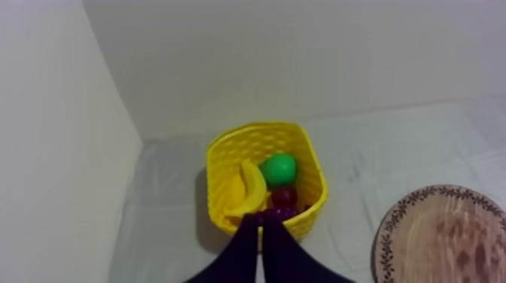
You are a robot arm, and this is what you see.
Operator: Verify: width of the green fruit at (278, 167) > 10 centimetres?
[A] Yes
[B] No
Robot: [B] No
